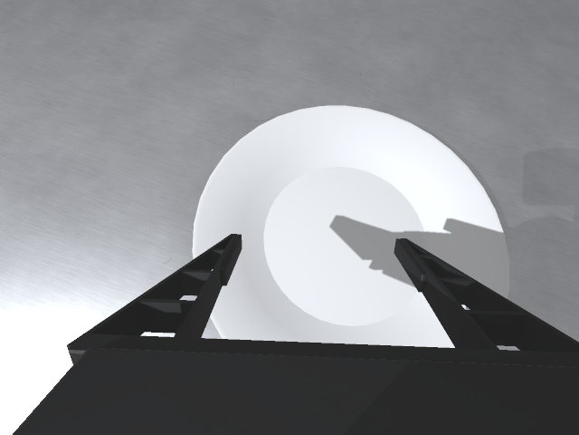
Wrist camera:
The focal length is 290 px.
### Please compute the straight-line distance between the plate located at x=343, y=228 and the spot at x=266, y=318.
8.7 centimetres.

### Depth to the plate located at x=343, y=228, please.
22.1 centimetres.

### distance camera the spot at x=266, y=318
18.6 centimetres.

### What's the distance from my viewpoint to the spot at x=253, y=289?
19.5 centimetres.

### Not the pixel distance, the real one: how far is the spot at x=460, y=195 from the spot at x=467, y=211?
1.4 centimetres.

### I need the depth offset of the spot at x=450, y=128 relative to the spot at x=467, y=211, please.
5.1 centimetres.

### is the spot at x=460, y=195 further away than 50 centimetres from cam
No.

